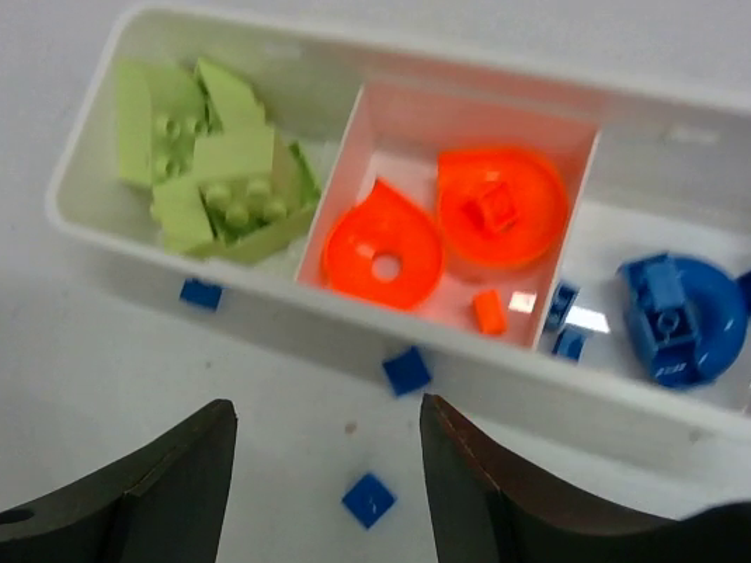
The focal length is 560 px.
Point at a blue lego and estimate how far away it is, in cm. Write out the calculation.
Position in the image: (369, 499)
Opposite edges: (353, 515), (384, 484)
Size in the image = sqrt((384 - 353)^2 + (515 - 484)^2) = 44 px
True size: about 1.7 cm
Distance = focal length * true size / size in the image = 560 * 1.7 / 44 = 21.6 cm
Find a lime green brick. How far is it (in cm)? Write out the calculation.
Position in the image: (162, 106)
Opposite edges: (160, 66), (160, 181)
Size in the image = 181 - 66 = 115 px
True size: about 4.7 cm
Distance = focal length * true size / size in the image = 560 * 4.7 / 115 = 22.9 cm
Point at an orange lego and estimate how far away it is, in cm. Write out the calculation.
Position in the image: (389, 228)
Opposite edges: (338, 219), (431, 290)
Size in the image = sqrt((431 - 338)^2 + (290 - 219)^2) = 117 px
True size: about 4.6 cm
Distance = focal length * true size / size in the image = 560 * 4.6 / 117 = 22.0 cm
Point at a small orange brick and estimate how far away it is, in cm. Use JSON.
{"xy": [486, 302], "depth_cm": 21.0}
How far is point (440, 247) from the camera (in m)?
0.211
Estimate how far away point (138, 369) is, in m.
0.256
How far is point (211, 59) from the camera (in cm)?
23.1
